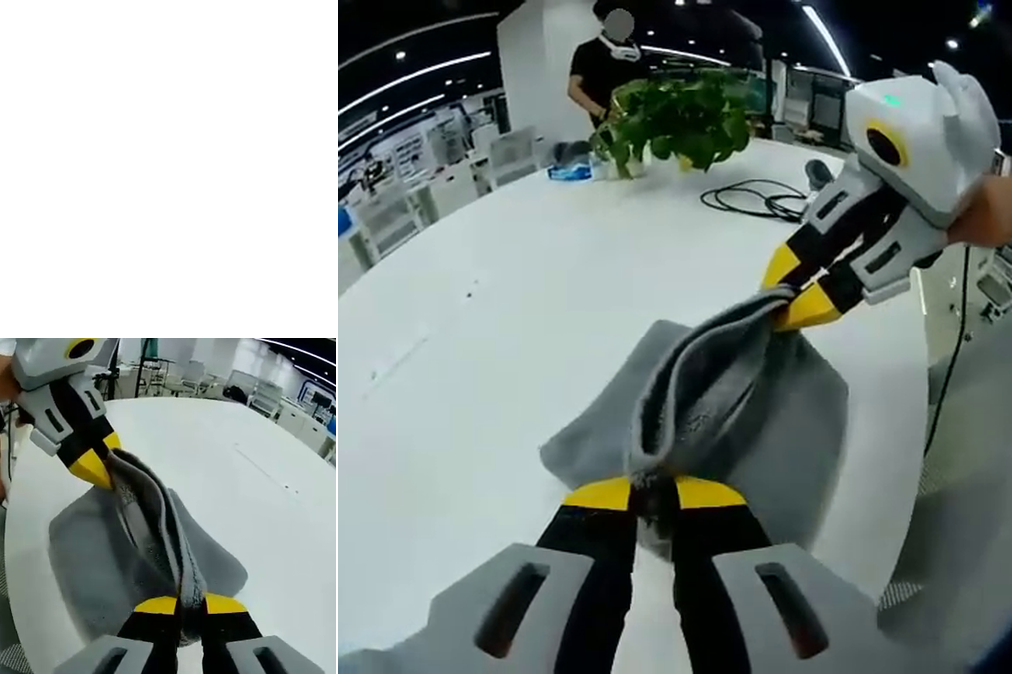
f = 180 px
the towel near (116, 555) depth value:
8.2 inches
camera-nearest of the point at (196, 385) and the table near (271, 511):
the table near (271, 511)
camera-to-point at (152, 404) distance:
25.6 inches
3D distance between the towel near (116, 555) and the table near (271, 511):
11.2 inches
camera proximity the point at (58, 586) vs the point at (50, 522):
the point at (58, 586)
closest to lens, the point at (198, 371) or the point at (243, 610):
the point at (243, 610)
